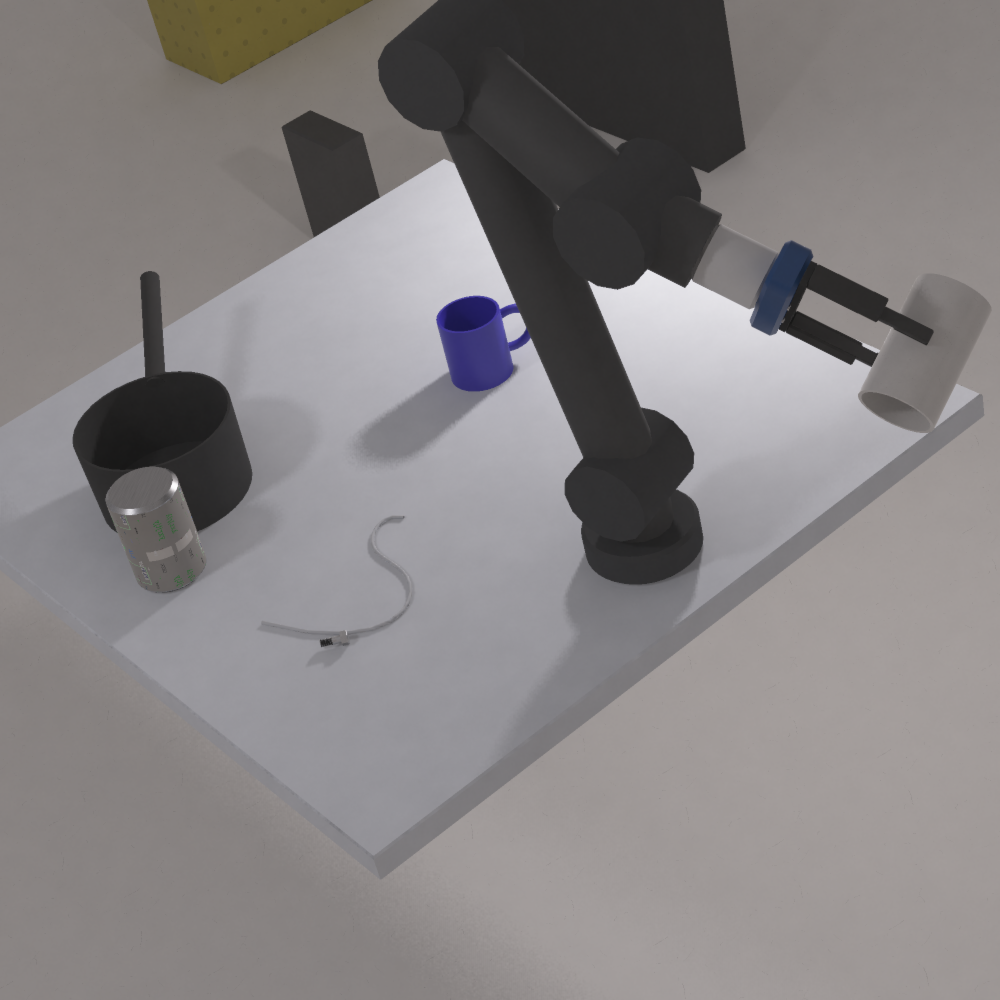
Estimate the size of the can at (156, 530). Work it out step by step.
True size ≈ 12.7 cm
Edge pixels: (134, 470), (178, 589)
Size in pixels = √((178 - 134)² + (589 - 470)²) = 127 px
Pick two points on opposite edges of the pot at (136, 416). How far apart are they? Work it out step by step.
True size ≈ 16.6 cm
Edge pixels: (73, 444), (218, 381)
Size in pixels = √((218 - 73)² + (444 - 381)²) = 158 px
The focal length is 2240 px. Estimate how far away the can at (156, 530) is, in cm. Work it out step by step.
Depth = focal length · true size / size in pixels = 2240 · 12.7 / 127 = 224.0 cm
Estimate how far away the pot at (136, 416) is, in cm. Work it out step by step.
Depth = focal length · true size / size in pixels = 2240 · 16.6 / 158 = 235.3 cm
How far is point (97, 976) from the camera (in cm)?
301.2
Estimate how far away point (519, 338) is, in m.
2.437
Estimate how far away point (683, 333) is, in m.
2.427
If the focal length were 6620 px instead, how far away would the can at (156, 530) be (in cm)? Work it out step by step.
Depth = focal length · true size / size in pixels = 6620 · 12.7 / 127 = 662.0 cm
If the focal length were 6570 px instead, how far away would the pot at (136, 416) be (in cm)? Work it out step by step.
Depth = focal length · true size / size in pixels = 6570 · 16.6 / 158 = 690.3 cm
